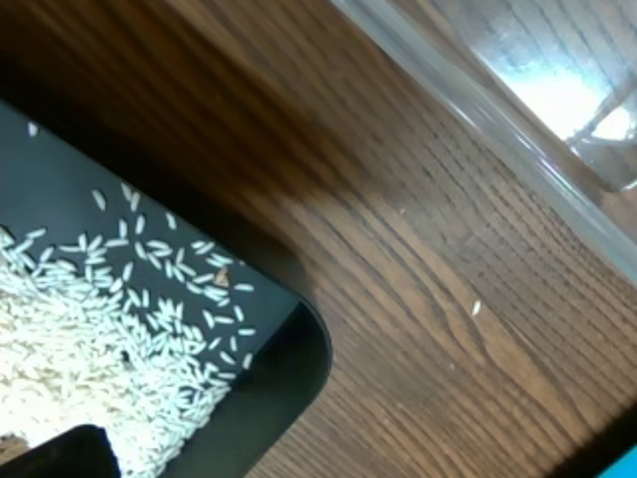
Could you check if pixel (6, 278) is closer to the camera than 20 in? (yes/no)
yes
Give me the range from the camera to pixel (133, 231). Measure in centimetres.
About 21.2 cm from the camera.
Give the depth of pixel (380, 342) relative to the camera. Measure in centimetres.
The depth is 23.1 cm.
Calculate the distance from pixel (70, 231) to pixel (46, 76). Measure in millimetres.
46 mm or so.
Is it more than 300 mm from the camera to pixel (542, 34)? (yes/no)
no
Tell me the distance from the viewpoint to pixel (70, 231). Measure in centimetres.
Around 21.2 cm.
